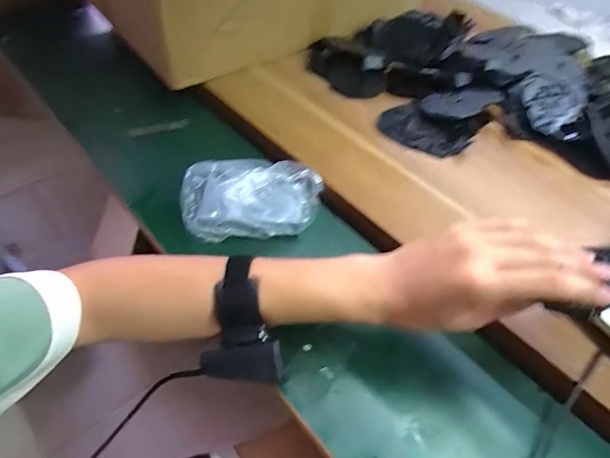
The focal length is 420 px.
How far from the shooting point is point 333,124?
54.4 cm

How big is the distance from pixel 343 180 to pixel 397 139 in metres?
0.102

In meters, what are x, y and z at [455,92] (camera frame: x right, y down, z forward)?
(0.207, -0.187, 0.578)

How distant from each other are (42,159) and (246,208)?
48.28 inches

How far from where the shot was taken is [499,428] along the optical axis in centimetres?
35.3

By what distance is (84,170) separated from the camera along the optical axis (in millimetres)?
1329

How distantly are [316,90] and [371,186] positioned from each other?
0.183m

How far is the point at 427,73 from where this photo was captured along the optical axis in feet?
1.985

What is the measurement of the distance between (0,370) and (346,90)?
19.68 inches

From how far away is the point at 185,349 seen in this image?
102.5 cm

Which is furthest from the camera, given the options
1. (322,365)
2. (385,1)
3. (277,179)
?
(385,1)

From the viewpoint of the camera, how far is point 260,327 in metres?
0.340

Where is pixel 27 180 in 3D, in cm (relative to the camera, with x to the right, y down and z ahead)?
(-90.5, -15.8, 136.8)

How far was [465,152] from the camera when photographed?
1.719 ft

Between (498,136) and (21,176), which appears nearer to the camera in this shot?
(498,136)

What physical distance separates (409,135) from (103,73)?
645mm

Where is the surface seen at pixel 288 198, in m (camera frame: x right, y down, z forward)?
(-0.018, -0.032, 0.443)

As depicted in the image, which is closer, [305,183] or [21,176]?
[305,183]

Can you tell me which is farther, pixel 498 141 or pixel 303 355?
pixel 498 141

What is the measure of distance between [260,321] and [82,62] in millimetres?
762

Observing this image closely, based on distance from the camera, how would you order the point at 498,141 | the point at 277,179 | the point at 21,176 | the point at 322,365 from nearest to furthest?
the point at 322,365, the point at 277,179, the point at 498,141, the point at 21,176

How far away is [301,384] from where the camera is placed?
34.9cm

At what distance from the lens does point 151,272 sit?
1.118 ft
